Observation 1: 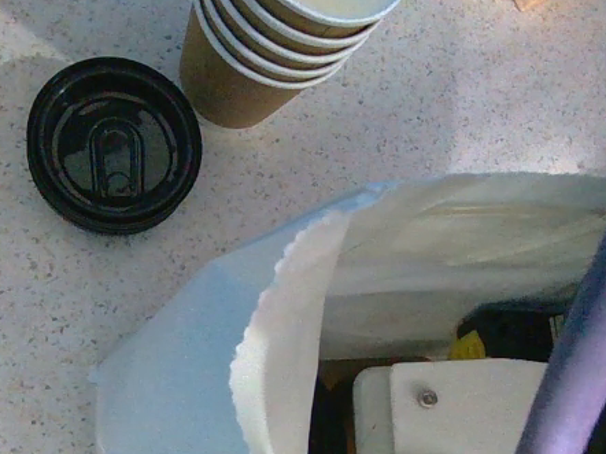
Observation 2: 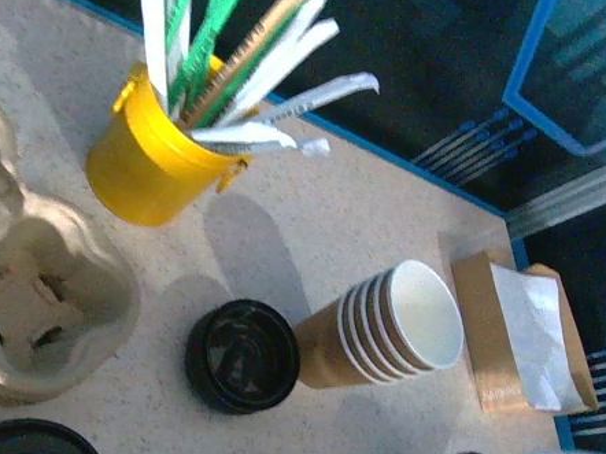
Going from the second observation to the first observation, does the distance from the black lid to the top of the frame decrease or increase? Decrease
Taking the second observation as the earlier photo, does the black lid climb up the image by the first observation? Yes
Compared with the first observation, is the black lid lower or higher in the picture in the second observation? Lower
